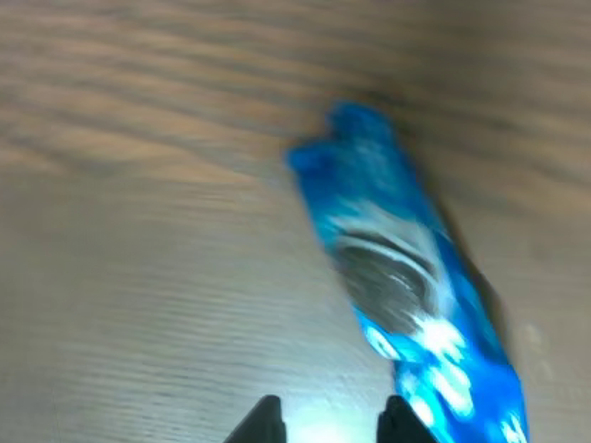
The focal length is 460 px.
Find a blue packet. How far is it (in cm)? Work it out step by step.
Location: (379, 228)
Edges: (368, 339), (474, 289)
Apparent size = sqrt((474 - 368)^2 + (339 - 289)^2) = 117 px
Real size: about 5.0 cm
Depth = focal length * real size / apparent size = 460 * 5.0 / 117 = 19.7 cm
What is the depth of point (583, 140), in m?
0.20
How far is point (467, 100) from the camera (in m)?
0.20
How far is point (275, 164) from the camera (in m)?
0.20
